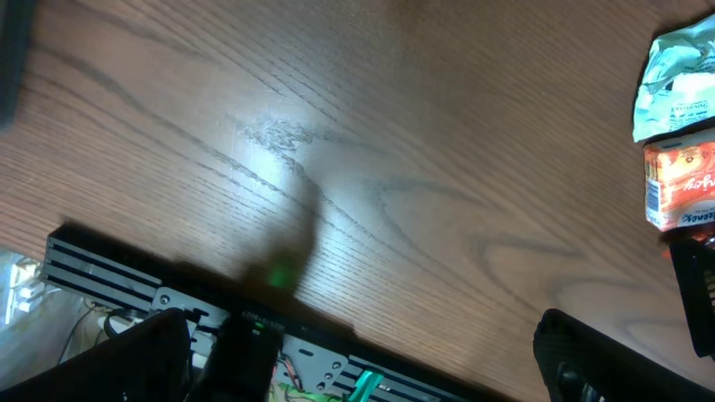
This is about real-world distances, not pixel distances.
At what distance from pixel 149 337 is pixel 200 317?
302 millimetres

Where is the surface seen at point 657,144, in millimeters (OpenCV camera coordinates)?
(234, -45, 283)

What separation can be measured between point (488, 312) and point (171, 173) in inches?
13.17

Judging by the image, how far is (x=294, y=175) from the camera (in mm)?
312

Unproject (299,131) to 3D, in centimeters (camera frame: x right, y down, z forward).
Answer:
(-4.9, -5.7, 29.4)

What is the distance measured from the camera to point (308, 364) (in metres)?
0.376

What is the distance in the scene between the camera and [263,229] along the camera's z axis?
33.7 cm

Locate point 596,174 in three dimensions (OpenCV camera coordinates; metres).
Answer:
(0.200, -0.023, 0.304)

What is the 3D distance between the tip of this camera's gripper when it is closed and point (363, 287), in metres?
0.274

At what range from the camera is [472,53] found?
0.868 ft

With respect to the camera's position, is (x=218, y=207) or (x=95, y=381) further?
(x=218, y=207)

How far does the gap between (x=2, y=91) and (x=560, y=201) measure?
467mm

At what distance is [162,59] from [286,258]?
19.7 centimetres

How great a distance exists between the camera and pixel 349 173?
0.310 meters

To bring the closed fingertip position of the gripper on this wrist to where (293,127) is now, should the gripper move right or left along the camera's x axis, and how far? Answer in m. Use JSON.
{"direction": "left", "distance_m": 0.053}

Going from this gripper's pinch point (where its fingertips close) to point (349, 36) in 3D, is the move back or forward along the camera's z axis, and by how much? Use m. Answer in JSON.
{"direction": "forward", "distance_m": 0.166}

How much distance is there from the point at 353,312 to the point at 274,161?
0.180m

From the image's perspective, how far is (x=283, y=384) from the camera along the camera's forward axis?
0.367 m

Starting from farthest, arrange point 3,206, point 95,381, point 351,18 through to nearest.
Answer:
point 3,206
point 351,18
point 95,381

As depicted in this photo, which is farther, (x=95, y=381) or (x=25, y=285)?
(x=25, y=285)

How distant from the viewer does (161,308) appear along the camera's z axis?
0.346 metres

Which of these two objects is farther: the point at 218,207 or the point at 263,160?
the point at 218,207

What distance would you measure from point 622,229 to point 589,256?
37 millimetres

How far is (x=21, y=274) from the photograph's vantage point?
1.215 feet

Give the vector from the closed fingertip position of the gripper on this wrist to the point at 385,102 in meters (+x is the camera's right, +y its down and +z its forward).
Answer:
(0.021, -0.111, 0.187)

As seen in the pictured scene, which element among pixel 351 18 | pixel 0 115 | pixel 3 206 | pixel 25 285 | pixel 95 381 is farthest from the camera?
pixel 25 285

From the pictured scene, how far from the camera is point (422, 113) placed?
28.5cm
